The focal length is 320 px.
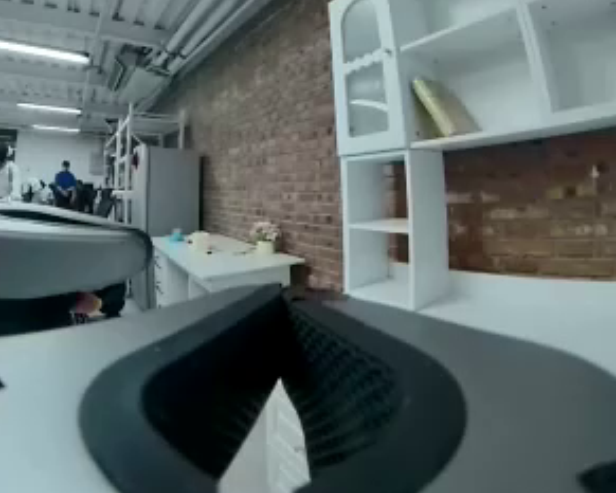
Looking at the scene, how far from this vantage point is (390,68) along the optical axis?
902 mm

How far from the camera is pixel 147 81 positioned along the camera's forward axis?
11.691 feet

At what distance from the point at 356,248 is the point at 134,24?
3319 mm

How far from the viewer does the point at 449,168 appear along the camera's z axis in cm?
116.0

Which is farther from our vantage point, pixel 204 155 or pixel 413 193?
pixel 204 155

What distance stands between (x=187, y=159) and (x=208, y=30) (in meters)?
1.20

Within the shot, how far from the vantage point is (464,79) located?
96.2cm

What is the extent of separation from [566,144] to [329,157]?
3.563 ft

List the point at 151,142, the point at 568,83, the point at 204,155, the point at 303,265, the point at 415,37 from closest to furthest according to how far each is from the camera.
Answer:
the point at 568,83, the point at 415,37, the point at 303,265, the point at 204,155, the point at 151,142

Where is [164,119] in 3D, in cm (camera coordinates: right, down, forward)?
(-166.5, -136.9, 322.6)

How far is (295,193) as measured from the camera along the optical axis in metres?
1.89

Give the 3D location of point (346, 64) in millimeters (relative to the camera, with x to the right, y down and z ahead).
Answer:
(154, -658, 1043)

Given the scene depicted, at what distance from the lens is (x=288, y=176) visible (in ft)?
6.30

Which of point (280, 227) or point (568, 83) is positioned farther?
point (280, 227)

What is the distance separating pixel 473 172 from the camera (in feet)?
3.60

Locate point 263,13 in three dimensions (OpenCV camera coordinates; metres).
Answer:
(-0.321, -1.705, 1.919)

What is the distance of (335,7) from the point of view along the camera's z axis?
1.02 meters

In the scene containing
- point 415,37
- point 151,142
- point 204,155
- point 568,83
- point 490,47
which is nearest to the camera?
point 568,83

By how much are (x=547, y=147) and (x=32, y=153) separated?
19.753 feet

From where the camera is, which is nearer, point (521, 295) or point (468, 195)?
point (521, 295)

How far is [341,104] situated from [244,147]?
136.1cm

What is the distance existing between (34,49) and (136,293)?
8.912 feet

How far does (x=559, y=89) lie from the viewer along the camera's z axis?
28.78 inches
